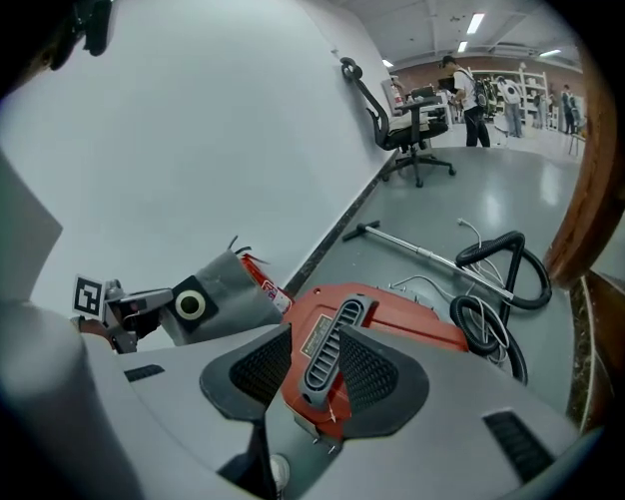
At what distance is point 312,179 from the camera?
786mm

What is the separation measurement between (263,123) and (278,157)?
17.3 centimetres

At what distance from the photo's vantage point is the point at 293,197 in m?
0.726

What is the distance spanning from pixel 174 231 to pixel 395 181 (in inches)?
62.49

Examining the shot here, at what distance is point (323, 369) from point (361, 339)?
0.072m

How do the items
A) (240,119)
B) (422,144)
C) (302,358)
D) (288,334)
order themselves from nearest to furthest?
(288,334)
(302,358)
(240,119)
(422,144)

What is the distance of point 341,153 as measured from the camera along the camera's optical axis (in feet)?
3.015

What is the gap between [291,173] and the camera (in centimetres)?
69.2

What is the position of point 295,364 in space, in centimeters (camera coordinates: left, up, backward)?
(2.3, -14.9, -16.7)

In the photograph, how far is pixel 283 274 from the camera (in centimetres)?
75.7

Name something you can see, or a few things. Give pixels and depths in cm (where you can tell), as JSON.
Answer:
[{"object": "vacuum cleaner", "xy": [412, 329], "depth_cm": 13.7}, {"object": "dust bag", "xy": [217, 288]}]

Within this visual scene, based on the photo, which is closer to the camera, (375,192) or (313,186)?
(313,186)

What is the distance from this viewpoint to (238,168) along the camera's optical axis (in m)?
0.524

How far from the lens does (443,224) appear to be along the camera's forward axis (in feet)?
2.224

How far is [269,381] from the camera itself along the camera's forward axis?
0.263ft

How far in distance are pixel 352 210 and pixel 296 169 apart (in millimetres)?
543

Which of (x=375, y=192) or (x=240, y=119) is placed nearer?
(x=240, y=119)

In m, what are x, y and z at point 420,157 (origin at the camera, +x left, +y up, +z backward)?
(-0.965, 0.830, -1.042)
